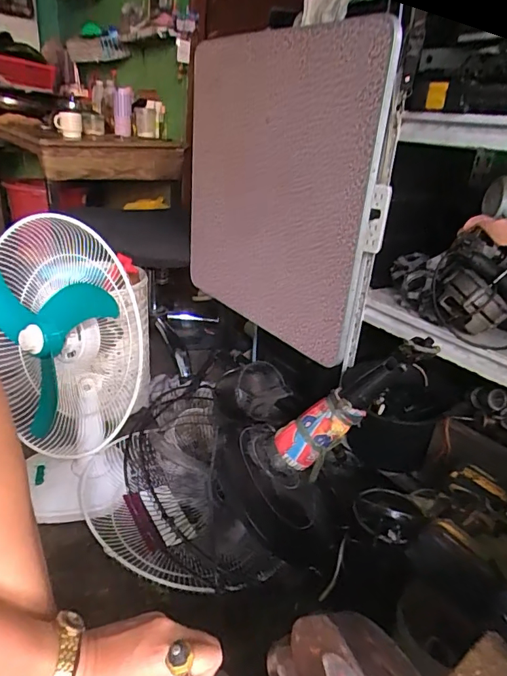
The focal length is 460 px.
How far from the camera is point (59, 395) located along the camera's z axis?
865mm

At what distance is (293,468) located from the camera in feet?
2.79

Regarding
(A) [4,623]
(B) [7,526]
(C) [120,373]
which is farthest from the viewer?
(C) [120,373]

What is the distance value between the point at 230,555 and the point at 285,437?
22.0 cm

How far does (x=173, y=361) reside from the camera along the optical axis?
1.51m

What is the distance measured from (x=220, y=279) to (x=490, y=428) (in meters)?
0.70

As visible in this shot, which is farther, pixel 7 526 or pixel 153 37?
pixel 153 37

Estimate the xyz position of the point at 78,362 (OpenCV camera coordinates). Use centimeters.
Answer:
(-32.7, 4.6, 86.0)

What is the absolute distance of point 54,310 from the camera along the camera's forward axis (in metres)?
0.79

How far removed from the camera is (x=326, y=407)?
2.671ft

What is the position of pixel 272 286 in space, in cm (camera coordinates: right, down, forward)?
(4.1, -11.4, 101.8)

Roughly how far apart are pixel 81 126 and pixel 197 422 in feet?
5.27

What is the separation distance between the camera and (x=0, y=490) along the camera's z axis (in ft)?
1.27

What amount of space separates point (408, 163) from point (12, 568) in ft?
3.17

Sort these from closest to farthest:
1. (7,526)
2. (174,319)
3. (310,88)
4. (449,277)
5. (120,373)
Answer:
(7,526)
(310,88)
(449,277)
(120,373)
(174,319)

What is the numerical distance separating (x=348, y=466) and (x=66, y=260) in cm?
81.7

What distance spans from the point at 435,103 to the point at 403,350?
44.0 cm

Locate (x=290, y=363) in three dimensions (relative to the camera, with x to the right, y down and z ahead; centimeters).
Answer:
(10.8, 7.4, 134.2)

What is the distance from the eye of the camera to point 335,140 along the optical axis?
30.61 inches

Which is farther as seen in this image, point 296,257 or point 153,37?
point 153,37

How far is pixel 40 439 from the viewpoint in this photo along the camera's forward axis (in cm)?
84.5

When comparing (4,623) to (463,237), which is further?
(463,237)

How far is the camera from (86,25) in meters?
2.23
